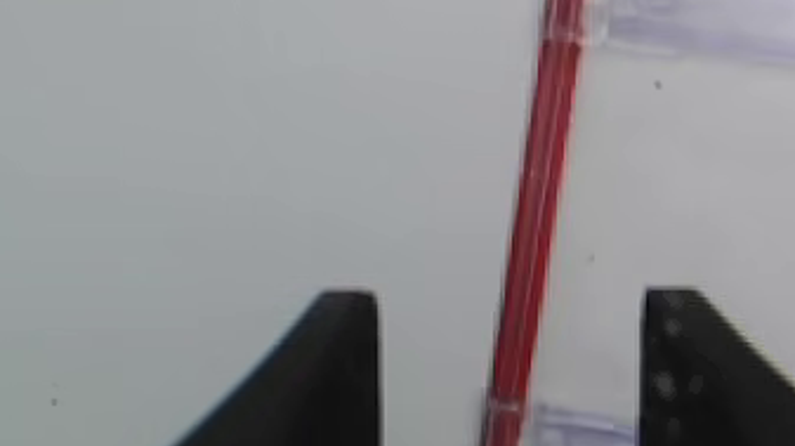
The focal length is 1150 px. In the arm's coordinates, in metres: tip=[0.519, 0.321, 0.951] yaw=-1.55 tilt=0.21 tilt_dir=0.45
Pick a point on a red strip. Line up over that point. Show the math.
Red strip: at (550, 185)
Going straight down, the gripper lands at: (561, 85)
Gap right in the image ≈ -0.004 m
Gap up in the image ≈ -0.027 m
Image right, in the arm's axes = (cos(yaw), sin(yaw)) = (cos(-1.55), sin(-1.55)) = (0.021, -1.000)
Image up, in the arm's axes = (-sin(yaw), cos(yaw)) = (1.000, 0.021)
Move = gap right · image right + gap up · image up = -0.004 · (0.021, -1.000) + (-0.027) · (1.000, 0.021) = (-0.027, 0.003) m
New position = tip + move = (0.519, 0.321) + (-0.027, 0.003) = (0.492, 0.324) m
Distance to move = √((-0.027)² + 0.003²) = 0.027 m
Lined up already (within 0.02 m)? 0.027 ≥ 0.02, so no
